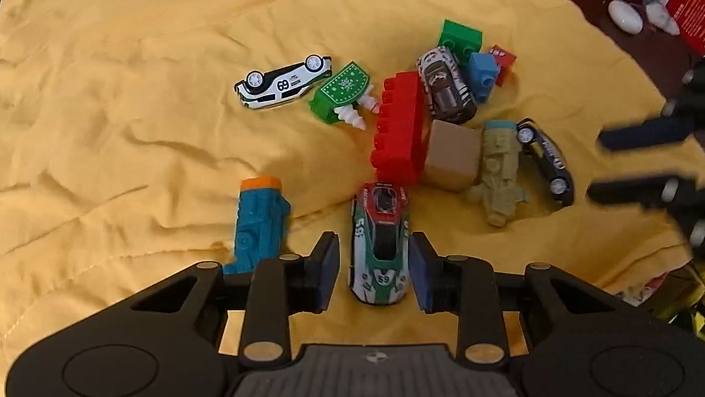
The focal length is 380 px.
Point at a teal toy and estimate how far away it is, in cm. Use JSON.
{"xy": [260, 227], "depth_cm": 16.9}
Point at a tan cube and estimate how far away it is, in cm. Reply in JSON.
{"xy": [451, 154], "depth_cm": 20.0}
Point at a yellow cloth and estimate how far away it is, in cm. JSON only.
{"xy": [123, 101], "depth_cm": 21.7}
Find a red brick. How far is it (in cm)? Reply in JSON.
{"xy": [398, 131], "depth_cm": 20.4}
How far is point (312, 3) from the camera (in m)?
0.293
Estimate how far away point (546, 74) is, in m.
0.286
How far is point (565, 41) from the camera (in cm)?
31.5
